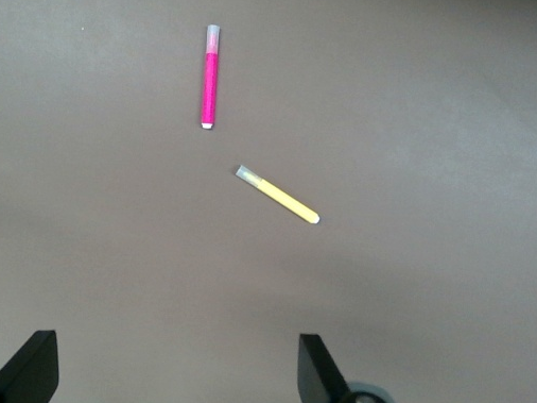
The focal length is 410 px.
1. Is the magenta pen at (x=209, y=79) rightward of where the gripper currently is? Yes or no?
Yes
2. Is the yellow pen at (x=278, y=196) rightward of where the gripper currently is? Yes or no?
Yes
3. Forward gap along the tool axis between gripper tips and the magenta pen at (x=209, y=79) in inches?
Around 15.9 inches
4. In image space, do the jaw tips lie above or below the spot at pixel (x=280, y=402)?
Above
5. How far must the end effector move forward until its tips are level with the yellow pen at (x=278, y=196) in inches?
Around 16.2 inches
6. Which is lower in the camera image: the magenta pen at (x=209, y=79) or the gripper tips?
The gripper tips
